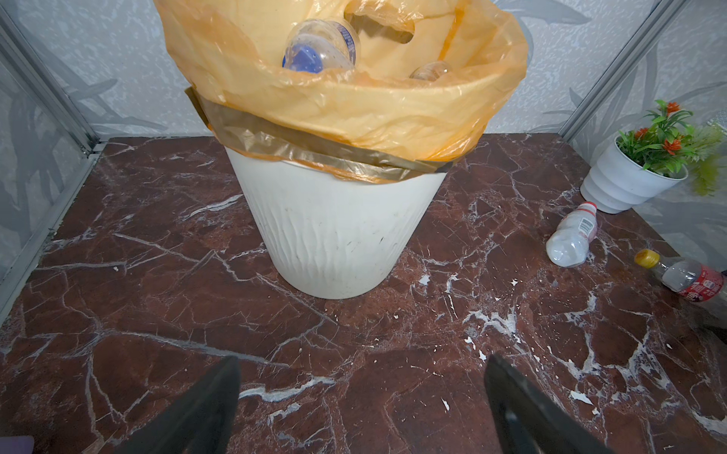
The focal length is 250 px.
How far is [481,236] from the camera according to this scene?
1.572 feet

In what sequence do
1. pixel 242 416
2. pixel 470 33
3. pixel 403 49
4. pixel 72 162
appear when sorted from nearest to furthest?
1. pixel 470 33
2. pixel 242 416
3. pixel 403 49
4. pixel 72 162

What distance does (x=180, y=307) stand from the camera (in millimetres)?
338

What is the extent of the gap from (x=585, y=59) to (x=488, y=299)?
2.078 feet

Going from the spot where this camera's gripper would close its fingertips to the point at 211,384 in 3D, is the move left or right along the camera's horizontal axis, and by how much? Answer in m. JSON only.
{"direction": "left", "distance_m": 0.046}

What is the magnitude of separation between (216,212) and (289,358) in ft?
0.859

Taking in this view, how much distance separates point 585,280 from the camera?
45.2cm

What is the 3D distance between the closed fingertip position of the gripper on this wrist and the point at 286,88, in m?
0.124

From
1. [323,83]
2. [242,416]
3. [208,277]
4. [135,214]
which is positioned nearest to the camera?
[323,83]

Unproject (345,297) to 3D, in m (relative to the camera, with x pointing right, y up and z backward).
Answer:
(-0.024, -0.098, -0.369)

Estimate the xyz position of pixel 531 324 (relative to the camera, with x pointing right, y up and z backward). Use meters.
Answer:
(0.261, -0.142, -0.391)

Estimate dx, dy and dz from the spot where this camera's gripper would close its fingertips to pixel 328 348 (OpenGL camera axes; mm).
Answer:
(-44, -100, -238)

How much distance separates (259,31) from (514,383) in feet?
1.160

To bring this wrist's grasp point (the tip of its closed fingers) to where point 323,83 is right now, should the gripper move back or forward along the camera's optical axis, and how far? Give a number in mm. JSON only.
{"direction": "forward", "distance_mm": 28}

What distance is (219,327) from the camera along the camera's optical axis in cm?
33.0

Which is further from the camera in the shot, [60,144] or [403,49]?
[60,144]

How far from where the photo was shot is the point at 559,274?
0.452 m

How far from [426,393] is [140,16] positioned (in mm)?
678

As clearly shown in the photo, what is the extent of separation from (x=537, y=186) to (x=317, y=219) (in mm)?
585

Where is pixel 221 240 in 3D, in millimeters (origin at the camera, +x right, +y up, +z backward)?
(-223, -22, -404)

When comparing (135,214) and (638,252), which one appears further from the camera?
(638,252)

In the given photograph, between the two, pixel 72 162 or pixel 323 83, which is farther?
pixel 72 162

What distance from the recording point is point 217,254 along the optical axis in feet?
1.273

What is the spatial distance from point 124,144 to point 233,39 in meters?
0.542

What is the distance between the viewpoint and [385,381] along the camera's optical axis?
32.0 cm

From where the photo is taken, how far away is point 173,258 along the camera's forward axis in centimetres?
37.5
